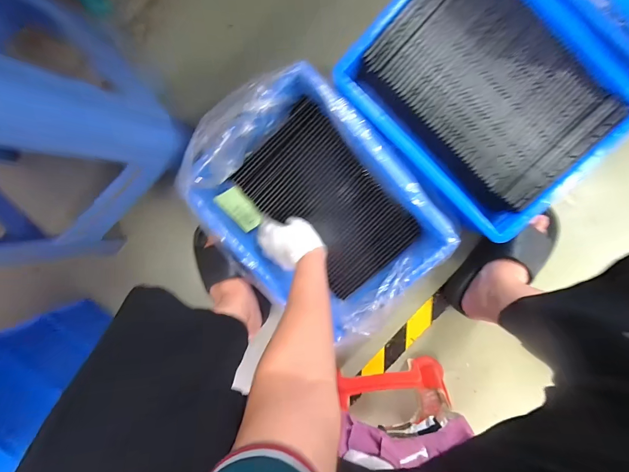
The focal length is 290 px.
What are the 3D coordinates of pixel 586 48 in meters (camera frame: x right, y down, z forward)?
(0.437, -0.301, 0.470)

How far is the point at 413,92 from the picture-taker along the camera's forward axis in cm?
49.0

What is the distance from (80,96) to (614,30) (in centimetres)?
79.2

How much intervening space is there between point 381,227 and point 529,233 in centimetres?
25.5

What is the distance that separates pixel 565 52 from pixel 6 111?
30.64 inches

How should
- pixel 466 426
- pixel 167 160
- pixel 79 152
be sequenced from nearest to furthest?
pixel 79 152 < pixel 466 426 < pixel 167 160

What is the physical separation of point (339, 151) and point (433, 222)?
0.740 feet

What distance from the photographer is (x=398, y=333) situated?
0.648 metres

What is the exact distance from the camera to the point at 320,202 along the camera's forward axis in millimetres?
605

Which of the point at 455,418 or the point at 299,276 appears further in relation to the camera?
the point at 455,418

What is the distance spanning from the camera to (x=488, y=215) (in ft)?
1.810

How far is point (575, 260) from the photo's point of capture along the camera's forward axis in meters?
1.046

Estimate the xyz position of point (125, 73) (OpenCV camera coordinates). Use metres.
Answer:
(-0.319, -0.274, 0.491)

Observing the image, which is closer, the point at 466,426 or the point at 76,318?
the point at 466,426

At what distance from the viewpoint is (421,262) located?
1.693 feet

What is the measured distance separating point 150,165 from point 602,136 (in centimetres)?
76.1

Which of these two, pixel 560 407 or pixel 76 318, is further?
pixel 76 318

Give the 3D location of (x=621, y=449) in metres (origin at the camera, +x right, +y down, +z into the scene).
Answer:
(0.264, 0.183, 0.254)

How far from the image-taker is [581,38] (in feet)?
1.538

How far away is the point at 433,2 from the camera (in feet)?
1.518

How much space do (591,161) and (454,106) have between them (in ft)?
0.830

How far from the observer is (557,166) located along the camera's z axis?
483 millimetres

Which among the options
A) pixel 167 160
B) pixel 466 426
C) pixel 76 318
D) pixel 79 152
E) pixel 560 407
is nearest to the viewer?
pixel 560 407
